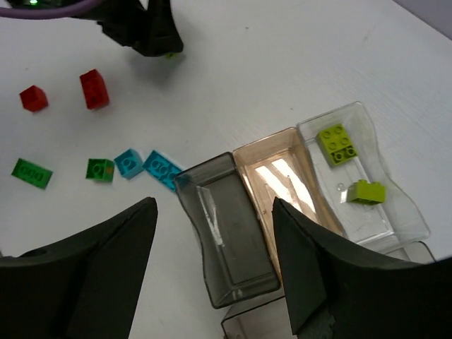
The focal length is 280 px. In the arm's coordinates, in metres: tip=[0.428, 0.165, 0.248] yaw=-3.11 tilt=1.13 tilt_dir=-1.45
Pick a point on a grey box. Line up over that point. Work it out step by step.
Grey box: at (233, 241)
Where the gripper would land: (253, 226)
Offset right in the picture ≈ -0.028 m
Offset up in the picture ≈ -0.019 m
Picture right, in the arm's axes = (cos(yaw), sin(yaw)) = (cos(-3.11), sin(-3.11)) = (-1.000, -0.032)
Picture up, in the arm's axes = (-sin(yaw), cos(yaw)) = (0.032, -1.000)
Move = offset right × picture right + offset up × picture up = -0.028 × (-1.000, -0.032) + (-0.019) × (0.032, -1.000) = (0.027, 0.020) m
New position = tip + move = (0.428, 0.165) + (0.027, 0.020) = (0.455, 0.185) m
Distance to move = √(0.027² + 0.020²) = 0.034 m
Already lined up (within 0.02 m)? 0.034 ≥ 0.02, so no
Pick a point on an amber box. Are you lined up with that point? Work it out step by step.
Amber box: at (279, 159)
Where the gripper would land: (253, 226)
Offset right in the picture ≈ 0.038 m
Offset up in the picture ≈ 0.090 m
Picture right, in the arm's axes = (cos(yaw), sin(yaw)) = (cos(-3.11), sin(-3.11)) = (-1.000, -0.032)
Picture up, in the arm's axes = (-sin(yaw), cos(yaw)) = (0.032, -1.000)
Move = offset right × picture right + offset up × picture up = 0.038 × (-1.000, -0.032) + 0.090 × (0.032, -1.000) = (-0.035, -0.091) m
New position = tip + move = (0.428, 0.165) + (-0.035, -0.091) = (0.393, 0.074) m
Distance to move = √((-0.035)² + (-0.091)²) = 0.097 m
Lined up (within 0.02 m)? 0.097 ≥ 0.02, so no
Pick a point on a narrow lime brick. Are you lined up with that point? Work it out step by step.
Narrow lime brick: at (366, 191)
Where the gripper would land: (253, 226)
Offset right in the picture ≈ 0.135 m
Offset up in the picture ≈ 0.037 m
Picture right, in the arm's axes = (cos(yaw), sin(yaw)) = (cos(-3.11), sin(-3.11)) = (-1.000, -0.032)
Picture up, in the arm's axes = (-sin(yaw), cos(yaw)) = (0.032, -1.000)
Move = offset right × picture right + offset up × picture up = 0.135 × (-1.000, -0.032) + 0.037 × (0.032, -1.000) = (-0.134, -0.041) m
New position = tip + move = (0.428, 0.165) + (-0.134, -0.041) = (0.294, 0.124) m
Distance to move = √((-0.134)² + (-0.041)²) = 0.140 m
Lined up (within 0.02 m)? 0.140 ≥ 0.02, so no
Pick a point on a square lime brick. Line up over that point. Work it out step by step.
Square lime brick: at (337, 145)
Where the gripper would land: (253, 226)
Offset right in the picture ≈ 0.109 m
Offset up in the picture ≈ 0.098 m
Picture right, in the arm's axes = (cos(yaw), sin(yaw)) = (cos(-3.11), sin(-3.11)) = (-1.000, -0.032)
Picture up, in the arm's axes = (-sin(yaw), cos(yaw)) = (0.032, -1.000)
Move = offset right × picture right + offset up × picture up = 0.109 × (-1.000, -0.032) + 0.098 × (0.032, -1.000) = (-0.106, -0.101) m
New position = tip + move = (0.428, 0.165) + (-0.106, -0.101) = (0.322, 0.064) m
Distance to move = √((-0.106)² + (-0.101)²) = 0.146 m
Already lined up (within 0.02 m)? 0.146 ≥ 0.02, so no
